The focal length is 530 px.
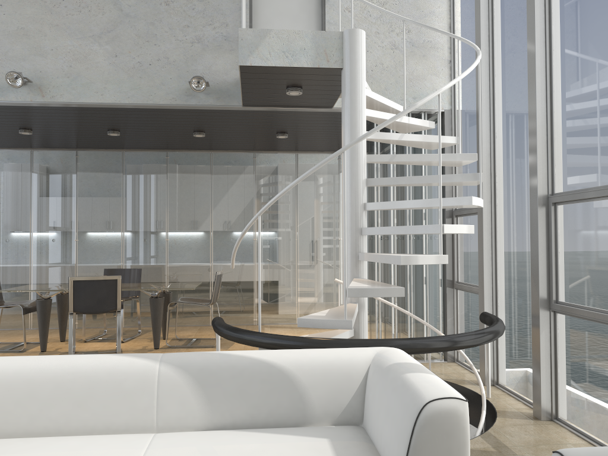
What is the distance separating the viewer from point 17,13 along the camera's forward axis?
525 centimetres

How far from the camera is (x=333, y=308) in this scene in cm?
386

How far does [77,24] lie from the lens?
531 centimetres

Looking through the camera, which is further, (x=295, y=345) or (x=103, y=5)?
(x=103, y=5)

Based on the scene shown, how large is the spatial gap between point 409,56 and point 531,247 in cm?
268

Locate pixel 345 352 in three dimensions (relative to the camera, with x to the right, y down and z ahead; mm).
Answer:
(220, 657, 2767)

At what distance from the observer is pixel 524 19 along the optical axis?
421 centimetres

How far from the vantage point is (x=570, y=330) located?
3.60 m

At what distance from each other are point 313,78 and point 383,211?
1897mm

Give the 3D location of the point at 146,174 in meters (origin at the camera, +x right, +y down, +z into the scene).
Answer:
(-2.40, -0.81, 8.03)

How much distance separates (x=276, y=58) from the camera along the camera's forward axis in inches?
167

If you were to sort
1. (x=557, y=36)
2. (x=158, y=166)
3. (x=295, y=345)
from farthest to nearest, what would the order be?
(x=158, y=166) > (x=557, y=36) > (x=295, y=345)

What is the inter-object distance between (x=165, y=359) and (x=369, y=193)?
3.60 meters

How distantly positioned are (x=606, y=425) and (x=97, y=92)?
515cm

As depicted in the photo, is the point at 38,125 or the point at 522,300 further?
the point at 38,125

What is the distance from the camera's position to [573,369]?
357 cm

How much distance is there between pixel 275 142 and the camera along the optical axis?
24.5 ft

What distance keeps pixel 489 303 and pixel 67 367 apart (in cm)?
352

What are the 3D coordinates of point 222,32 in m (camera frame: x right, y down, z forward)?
(-0.84, -2.02, 5.45)

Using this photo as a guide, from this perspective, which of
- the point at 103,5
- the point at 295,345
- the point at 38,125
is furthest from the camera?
the point at 38,125

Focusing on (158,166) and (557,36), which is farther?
(158,166)

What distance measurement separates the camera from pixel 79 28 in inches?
209

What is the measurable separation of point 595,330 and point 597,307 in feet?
0.49
